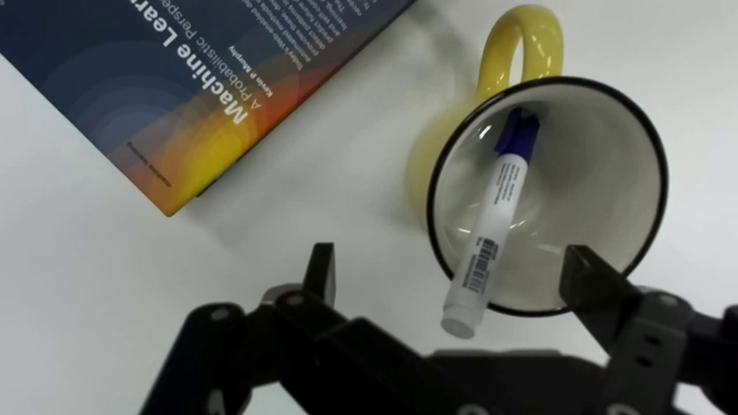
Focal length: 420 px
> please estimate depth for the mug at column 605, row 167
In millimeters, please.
Maybe 189 mm.
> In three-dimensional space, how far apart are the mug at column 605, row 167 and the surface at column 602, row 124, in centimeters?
Around 2.5 cm, point to point.
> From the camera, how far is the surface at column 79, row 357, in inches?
The depth is 10.2 in.
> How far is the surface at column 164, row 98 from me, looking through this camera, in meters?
Estimated at 0.184 m.
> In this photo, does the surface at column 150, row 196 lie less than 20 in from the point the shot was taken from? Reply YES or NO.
YES
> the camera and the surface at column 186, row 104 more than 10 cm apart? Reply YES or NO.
YES
